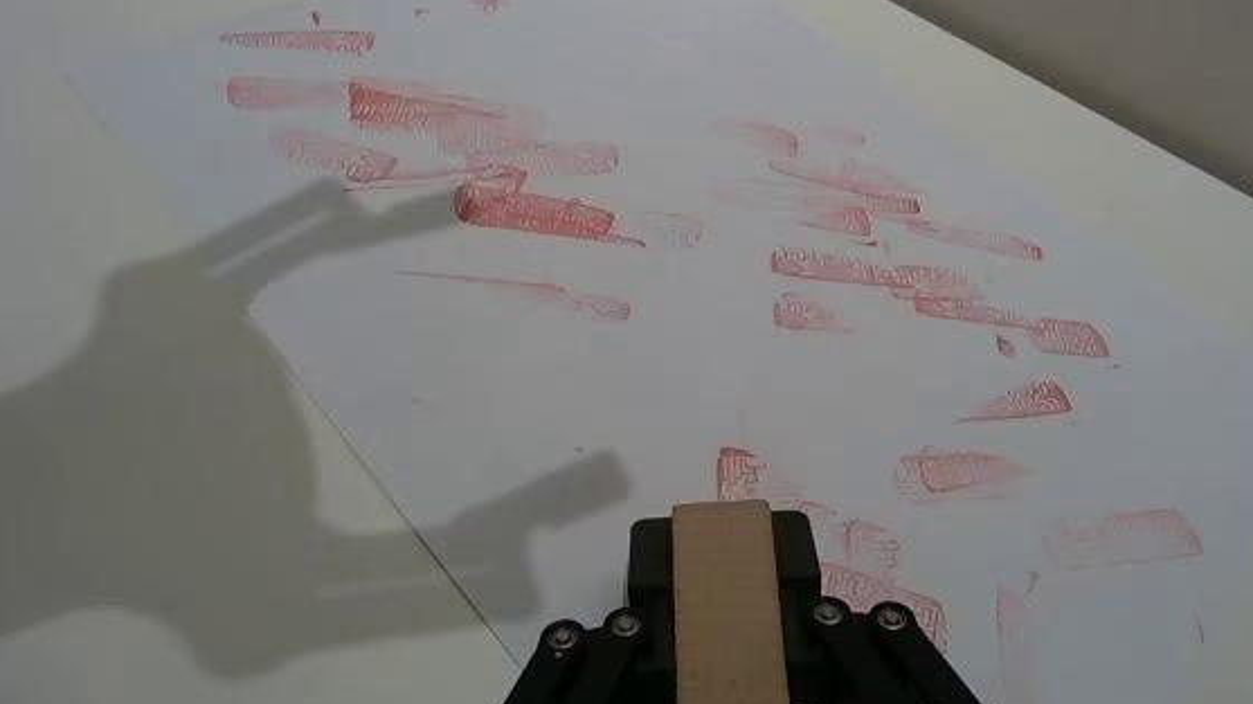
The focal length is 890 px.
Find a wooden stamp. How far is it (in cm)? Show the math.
Pixel: (727, 617)
Edges: (673, 618), (778, 609)
Apparent size = sqrt((778 - 673)**2 + (618 - 609)**2) = 105 px
Actual size ~ 1.7 cm
Depth = focal length * actual size / apparent size = 890 * 1.7 / 105 = 14.4 cm
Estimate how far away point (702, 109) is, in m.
0.252
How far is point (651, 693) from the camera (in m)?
0.140
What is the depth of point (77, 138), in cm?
21.1
